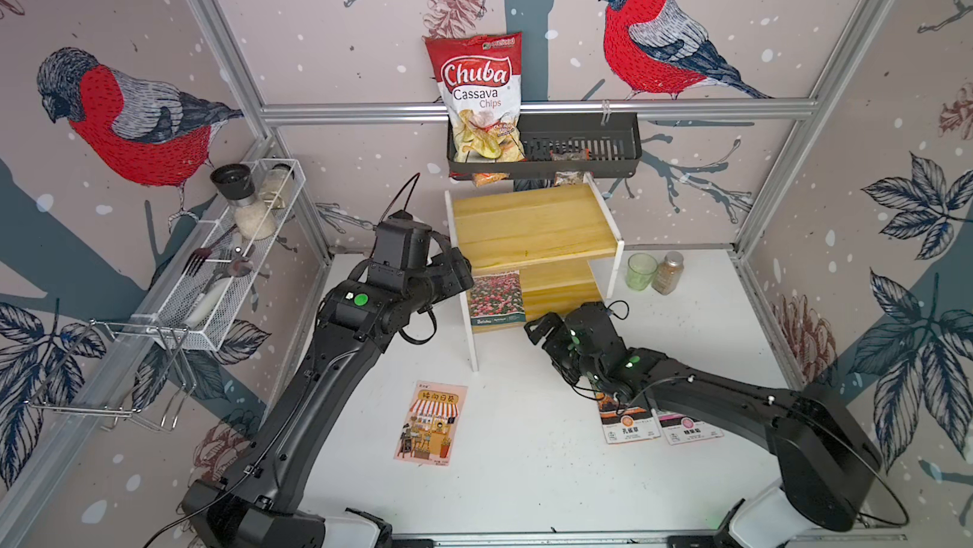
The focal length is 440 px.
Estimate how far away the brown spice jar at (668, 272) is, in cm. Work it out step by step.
Endpoints: (658, 292), (678, 251)
Real size ≈ 11.4 cm
Apparent size = √((678 − 658)² + (292 − 251)²) = 46 px
Depth = focal length × real size ÷ apparent size = 440 × 11.4 ÷ 46 = 109.0 cm
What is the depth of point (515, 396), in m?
0.958
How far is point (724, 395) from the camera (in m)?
0.527
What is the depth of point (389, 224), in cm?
53.8
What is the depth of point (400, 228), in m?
0.526
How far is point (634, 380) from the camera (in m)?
0.614
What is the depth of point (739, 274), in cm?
120.6
